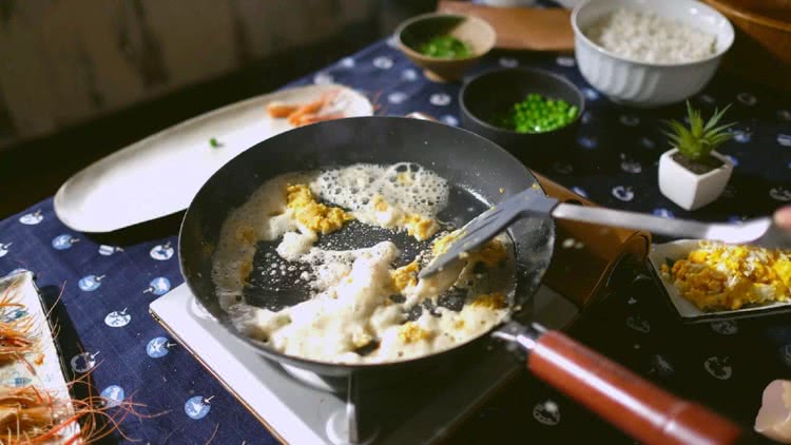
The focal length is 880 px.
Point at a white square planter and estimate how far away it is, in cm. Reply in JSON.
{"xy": [692, 181], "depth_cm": 82.9}
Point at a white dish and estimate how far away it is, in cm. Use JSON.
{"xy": [177, 160], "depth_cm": 92.7}
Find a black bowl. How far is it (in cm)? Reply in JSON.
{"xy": [510, 93], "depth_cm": 96.8}
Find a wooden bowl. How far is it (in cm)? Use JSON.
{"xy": [449, 27], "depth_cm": 106.3}
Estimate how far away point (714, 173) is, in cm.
82.9
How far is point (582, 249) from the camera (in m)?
0.740
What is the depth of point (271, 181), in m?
0.824
